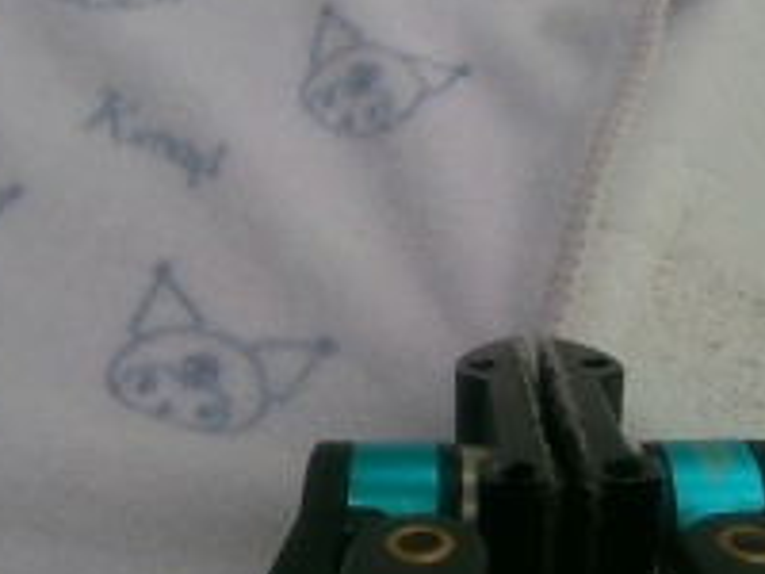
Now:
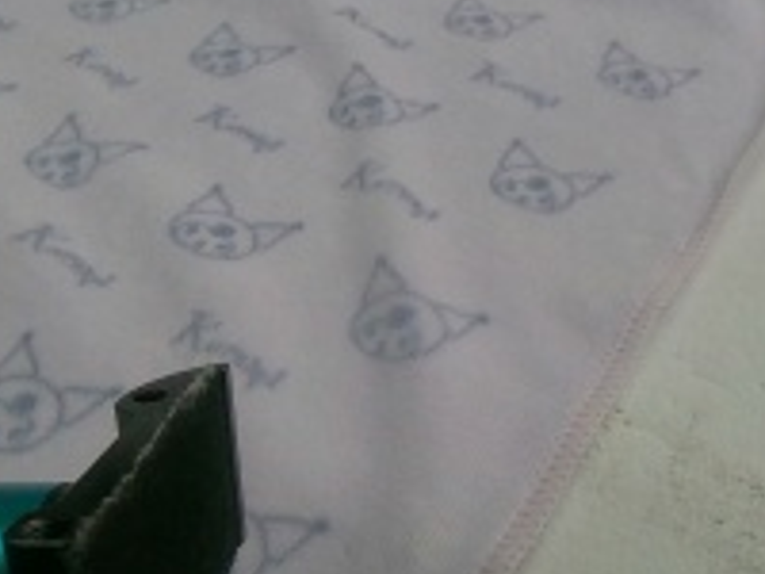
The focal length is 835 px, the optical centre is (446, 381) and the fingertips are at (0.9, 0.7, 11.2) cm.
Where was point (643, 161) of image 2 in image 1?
out of view
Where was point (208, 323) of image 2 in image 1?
[124, 105]
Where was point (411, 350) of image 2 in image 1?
[383, 119]
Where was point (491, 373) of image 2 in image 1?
[484, 132]
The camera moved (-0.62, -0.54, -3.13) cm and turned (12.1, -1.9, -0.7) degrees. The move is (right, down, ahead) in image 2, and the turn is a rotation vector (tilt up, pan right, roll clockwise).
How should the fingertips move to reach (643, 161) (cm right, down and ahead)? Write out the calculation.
Same point in image 1: out of view, so can't triangulate
Depth by eye ≈ 21.8 cm
Right of the camera = (x - centre x) · depth / focal length = (643 - 446) · 21.8 / 835 = 5.1 cm
Down from the camera = (y - centre y) · depth / focal length = (161 - 381) · 21.8 / 835 = -5.7 cm
From the fingertips = (right, down, depth) - fingertips = (5.1, -5.7, 21.8) - (0.9, 0.7, 11.2) = (4.2, -6.4, 10.6) cm
Would the fingertips close on that exact spot? no
